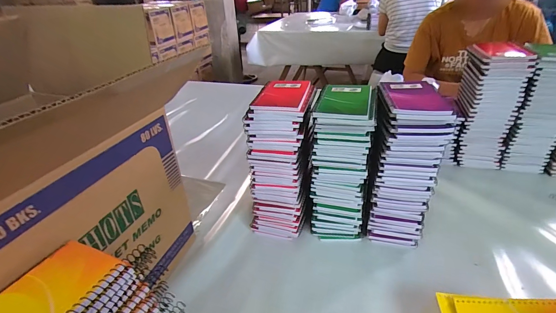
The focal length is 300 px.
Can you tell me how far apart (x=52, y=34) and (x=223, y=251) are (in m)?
0.470

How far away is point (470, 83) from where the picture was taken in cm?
69.0

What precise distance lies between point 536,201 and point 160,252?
2.570 feet

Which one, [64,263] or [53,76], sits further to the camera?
[53,76]

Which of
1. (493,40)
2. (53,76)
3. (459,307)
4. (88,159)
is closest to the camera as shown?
(88,159)

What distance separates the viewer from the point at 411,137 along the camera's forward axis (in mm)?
455

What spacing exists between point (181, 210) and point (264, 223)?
0.163 m

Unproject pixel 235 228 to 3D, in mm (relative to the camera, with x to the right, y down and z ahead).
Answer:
(-91, 154, 637)

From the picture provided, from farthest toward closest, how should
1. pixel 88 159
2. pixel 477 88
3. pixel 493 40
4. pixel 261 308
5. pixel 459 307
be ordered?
pixel 493 40 → pixel 477 88 → pixel 261 308 → pixel 459 307 → pixel 88 159

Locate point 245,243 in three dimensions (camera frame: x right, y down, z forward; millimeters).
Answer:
(-66, 175, 595)

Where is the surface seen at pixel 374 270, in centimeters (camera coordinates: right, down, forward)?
(17.1, 20.0, 52.1)

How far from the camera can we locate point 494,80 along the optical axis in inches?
25.62

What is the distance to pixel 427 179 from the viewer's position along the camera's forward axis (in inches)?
19.03

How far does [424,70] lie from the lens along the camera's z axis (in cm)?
131.2

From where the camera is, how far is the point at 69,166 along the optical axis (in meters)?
0.329

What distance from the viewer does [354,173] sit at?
1.655 ft

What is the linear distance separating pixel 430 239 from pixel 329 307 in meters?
0.249

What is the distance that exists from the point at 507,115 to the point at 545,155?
0.470 feet

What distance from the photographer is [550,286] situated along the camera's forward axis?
1.598ft

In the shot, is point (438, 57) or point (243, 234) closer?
point (243, 234)

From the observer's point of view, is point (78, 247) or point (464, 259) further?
point (464, 259)

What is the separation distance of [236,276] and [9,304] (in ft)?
1.038

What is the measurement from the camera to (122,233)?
41.4cm
